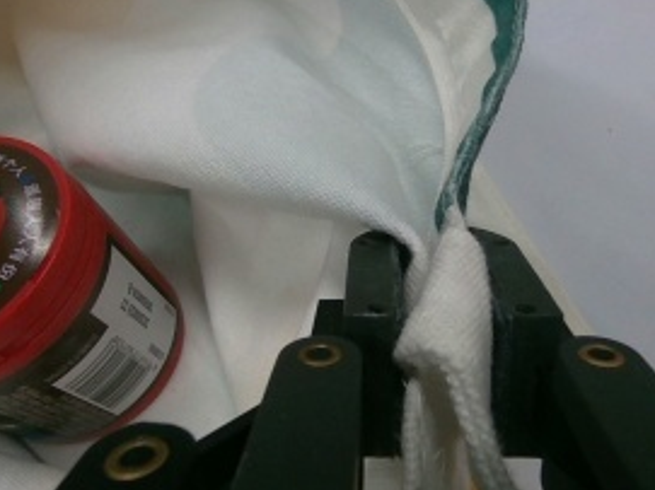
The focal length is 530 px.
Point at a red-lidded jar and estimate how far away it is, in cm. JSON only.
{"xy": [27, 310], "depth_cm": 11.2}
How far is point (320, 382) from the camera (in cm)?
6.7
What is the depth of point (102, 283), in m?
0.131
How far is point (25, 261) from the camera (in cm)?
11.3
